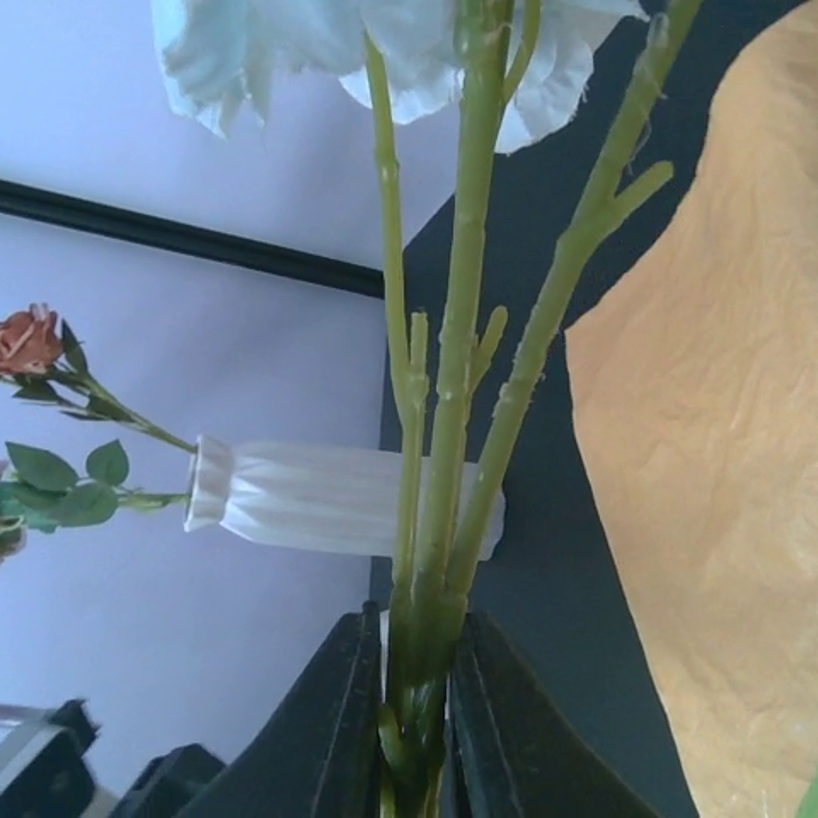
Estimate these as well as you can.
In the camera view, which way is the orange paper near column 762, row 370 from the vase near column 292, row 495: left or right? right
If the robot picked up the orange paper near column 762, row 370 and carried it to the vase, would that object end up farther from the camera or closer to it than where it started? farther
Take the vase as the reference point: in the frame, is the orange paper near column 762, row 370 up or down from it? up
